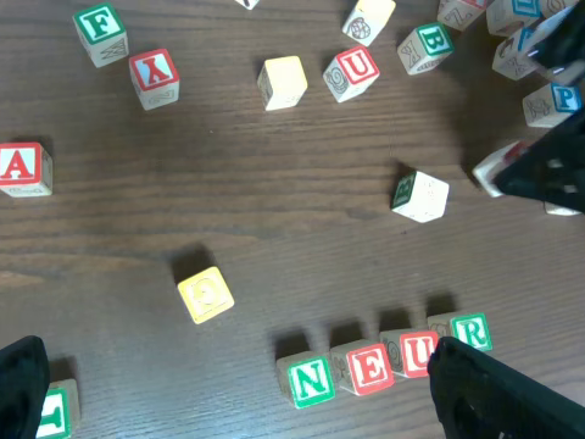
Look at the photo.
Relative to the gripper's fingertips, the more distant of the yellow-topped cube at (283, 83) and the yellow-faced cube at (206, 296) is the yellow-topped cube.
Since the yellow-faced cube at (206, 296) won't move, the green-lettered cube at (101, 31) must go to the right in the image to meet it.
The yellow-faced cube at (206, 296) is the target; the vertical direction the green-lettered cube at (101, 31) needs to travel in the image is down.
